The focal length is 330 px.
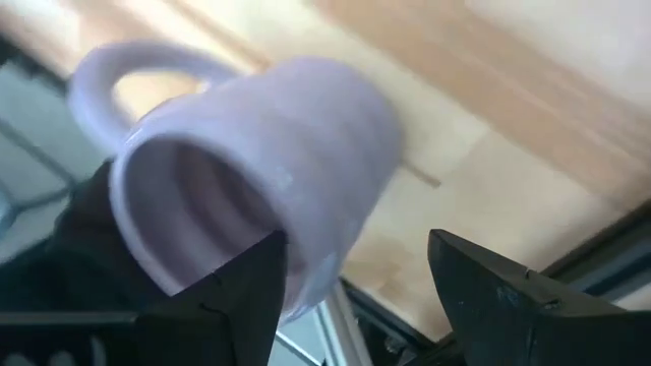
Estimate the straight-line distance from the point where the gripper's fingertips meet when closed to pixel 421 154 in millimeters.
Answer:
87

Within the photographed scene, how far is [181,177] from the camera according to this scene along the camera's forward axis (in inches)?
4.99

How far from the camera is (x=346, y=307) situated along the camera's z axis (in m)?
0.223

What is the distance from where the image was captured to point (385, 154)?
0.155 meters

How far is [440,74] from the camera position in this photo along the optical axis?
0.157 m

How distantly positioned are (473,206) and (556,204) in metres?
0.038

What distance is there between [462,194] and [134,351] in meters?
0.172

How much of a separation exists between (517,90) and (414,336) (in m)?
0.181

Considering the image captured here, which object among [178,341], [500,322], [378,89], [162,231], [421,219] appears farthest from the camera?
[421,219]

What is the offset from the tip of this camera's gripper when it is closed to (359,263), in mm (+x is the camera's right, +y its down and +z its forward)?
(12, 36, 121)

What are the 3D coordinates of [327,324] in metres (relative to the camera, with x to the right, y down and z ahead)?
(0.000, 0.090, 0.212)

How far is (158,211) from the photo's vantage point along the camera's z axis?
12.1cm

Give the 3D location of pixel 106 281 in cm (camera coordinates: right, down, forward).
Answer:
(-40.5, 17.6, 60.0)

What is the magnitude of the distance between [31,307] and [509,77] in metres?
0.714

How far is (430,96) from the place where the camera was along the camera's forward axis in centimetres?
16.3

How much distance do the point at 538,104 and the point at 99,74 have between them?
17.9cm

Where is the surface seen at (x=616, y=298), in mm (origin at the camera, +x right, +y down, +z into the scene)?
(135, 53, 153)

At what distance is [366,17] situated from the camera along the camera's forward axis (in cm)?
15.9

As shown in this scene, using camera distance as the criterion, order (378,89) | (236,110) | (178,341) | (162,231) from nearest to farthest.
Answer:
1. (178,341)
2. (236,110)
3. (162,231)
4. (378,89)

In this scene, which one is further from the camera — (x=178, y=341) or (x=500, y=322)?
(x=500, y=322)

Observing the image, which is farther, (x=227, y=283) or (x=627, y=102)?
(x=627, y=102)

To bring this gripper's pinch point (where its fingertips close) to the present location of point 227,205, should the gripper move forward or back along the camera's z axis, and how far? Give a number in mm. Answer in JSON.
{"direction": "forward", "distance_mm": 32}

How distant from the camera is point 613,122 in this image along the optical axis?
139mm

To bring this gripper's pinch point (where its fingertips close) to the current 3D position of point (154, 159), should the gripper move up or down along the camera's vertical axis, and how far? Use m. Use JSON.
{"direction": "up", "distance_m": 0.028}

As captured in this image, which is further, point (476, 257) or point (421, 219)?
point (421, 219)

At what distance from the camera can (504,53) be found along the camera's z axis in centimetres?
14.4

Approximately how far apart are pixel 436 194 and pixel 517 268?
11.2cm
